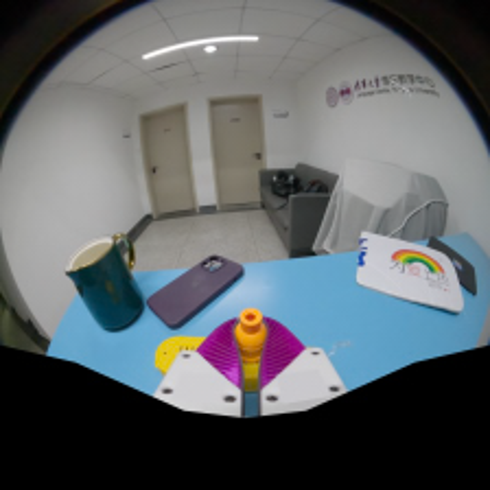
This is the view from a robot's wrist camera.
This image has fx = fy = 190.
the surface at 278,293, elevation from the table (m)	0.00
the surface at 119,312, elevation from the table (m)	0.04
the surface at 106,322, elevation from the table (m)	0.03
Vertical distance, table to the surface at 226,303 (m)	0.00
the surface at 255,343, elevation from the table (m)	0.09
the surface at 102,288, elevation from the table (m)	0.08
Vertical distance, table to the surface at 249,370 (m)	0.04
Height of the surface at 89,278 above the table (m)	0.10
